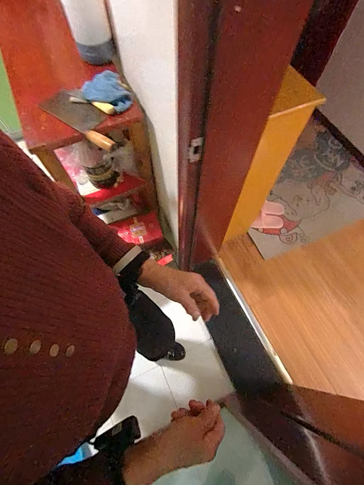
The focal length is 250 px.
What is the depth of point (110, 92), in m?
0.742
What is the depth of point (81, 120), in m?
0.726
